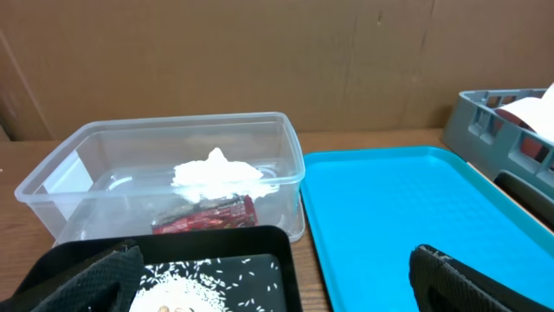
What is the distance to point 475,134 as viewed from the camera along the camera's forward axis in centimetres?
51.1

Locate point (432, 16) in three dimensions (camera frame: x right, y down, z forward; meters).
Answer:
(0.290, -0.264, 0.523)

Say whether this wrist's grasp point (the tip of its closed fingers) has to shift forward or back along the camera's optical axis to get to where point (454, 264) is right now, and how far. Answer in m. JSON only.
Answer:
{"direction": "back", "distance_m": 0.020}

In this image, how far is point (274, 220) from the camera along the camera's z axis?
345 millimetres

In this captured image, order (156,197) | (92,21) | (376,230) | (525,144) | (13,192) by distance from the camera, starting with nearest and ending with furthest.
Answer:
(156,197) < (376,230) < (525,144) < (13,192) < (92,21)

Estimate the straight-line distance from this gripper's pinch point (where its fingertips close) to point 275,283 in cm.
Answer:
24.5

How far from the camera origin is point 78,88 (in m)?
0.56

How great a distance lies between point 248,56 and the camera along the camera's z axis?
541mm

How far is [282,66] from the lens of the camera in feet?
1.82

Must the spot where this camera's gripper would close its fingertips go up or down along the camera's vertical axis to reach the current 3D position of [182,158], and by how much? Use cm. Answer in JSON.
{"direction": "up", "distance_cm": 3.2}

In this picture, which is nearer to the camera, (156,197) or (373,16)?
(156,197)

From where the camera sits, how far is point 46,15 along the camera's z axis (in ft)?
1.59

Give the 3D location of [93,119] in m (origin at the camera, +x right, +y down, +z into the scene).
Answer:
(-0.394, -0.080, 0.594)

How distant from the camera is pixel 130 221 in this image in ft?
1.09

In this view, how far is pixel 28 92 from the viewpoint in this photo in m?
0.56

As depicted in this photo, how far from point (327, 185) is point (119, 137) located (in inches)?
13.48

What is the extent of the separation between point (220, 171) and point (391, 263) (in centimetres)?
27.0

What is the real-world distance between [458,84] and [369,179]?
1.074 ft

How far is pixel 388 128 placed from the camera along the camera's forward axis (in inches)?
25.41

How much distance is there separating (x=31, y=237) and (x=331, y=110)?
0.55m

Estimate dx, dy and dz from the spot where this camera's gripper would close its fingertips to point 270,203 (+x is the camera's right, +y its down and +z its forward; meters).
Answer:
(-0.008, 0.020, 0.232)

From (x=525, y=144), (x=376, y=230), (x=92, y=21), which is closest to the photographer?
(x=376, y=230)

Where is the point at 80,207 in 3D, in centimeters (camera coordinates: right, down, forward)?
(-21.1, 5.4, 29.9)

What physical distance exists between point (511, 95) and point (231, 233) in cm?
62.1

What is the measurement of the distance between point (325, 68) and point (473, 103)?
0.915ft

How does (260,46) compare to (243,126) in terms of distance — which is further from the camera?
(260,46)

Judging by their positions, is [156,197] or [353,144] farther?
[353,144]
